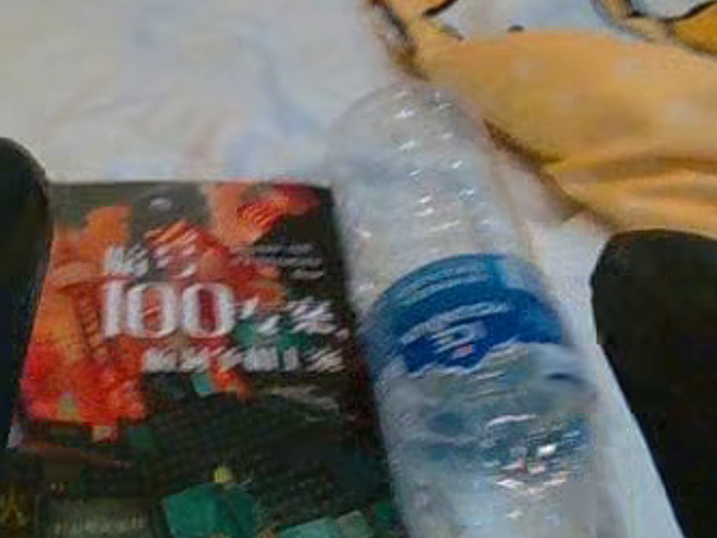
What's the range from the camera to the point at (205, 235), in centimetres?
~33.0 centimetres
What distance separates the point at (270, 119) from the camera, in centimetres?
~41.9 centimetres
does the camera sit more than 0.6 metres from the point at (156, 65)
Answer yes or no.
no
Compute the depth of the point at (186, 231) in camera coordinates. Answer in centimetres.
~33.1 centimetres
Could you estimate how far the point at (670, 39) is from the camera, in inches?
~20.3 inches
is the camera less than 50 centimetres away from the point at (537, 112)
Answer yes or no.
yes
